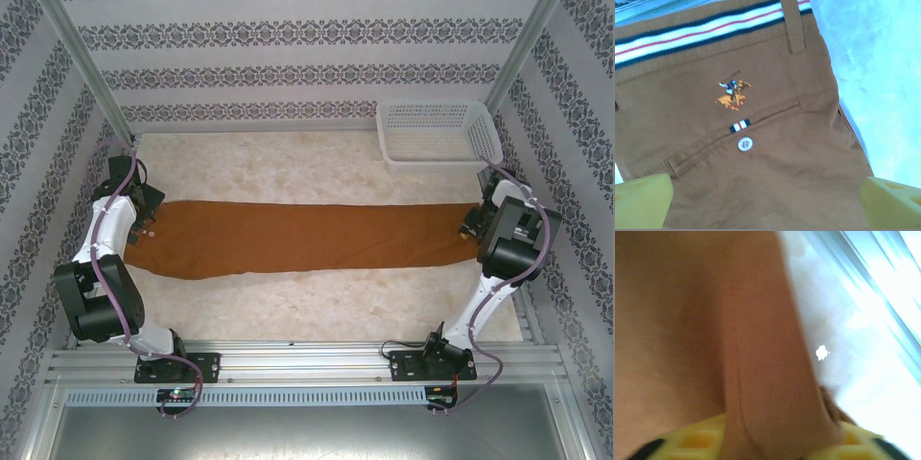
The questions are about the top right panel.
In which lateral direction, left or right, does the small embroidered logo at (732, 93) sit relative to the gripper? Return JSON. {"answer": "left"}
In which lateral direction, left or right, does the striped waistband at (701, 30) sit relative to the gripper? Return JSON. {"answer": "left"}
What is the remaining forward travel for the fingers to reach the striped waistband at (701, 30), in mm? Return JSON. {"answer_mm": 137}
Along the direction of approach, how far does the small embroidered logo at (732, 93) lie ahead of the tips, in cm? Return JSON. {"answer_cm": 12.0}
